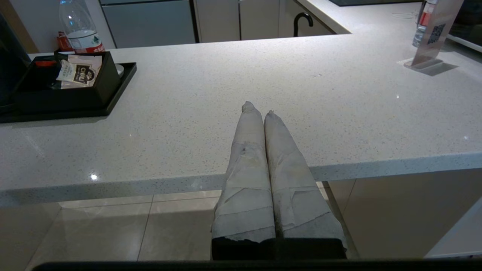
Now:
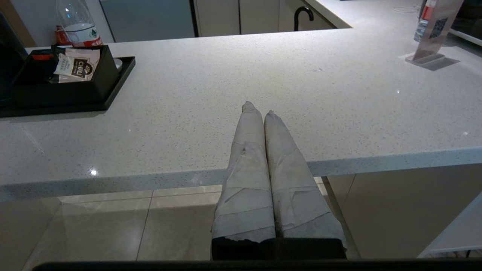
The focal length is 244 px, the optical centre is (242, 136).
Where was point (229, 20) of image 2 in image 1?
[230, 26]
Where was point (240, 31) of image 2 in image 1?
[240, 37]
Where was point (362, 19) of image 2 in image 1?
[361, 25]
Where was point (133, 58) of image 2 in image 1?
[134, 64]
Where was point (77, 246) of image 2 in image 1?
[77, 251]
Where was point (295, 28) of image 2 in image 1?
[295, 33]
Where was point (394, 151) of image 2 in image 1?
[394, 156]
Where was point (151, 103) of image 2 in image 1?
[152, 108]
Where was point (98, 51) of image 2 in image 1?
[100, 57]
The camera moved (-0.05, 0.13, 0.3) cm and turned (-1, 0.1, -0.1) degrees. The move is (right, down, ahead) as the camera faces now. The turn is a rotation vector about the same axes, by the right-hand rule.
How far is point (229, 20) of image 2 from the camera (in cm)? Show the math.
Same point in image 1: (230, 26)
Lens distortion: small
Corrected for the turn = (230, 26) rotated by (1, -0.1, 0.1) degrees = (230, 21)
Shift in x = 230 - 229 = 1 px, too small to triangulate
Depth by eye ~ 199.8 cm
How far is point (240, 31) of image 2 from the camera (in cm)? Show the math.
Same point in image 1: (240, 37)
Lens distortion: small
Corrected for the turn = (240, 37) rotated by (1, -0.1, 0.1) degrees = (240, 32)
Shift in y = 32 - 31 = 1 px, too small to triangulate
Depth by eye ~ 205.7 cm
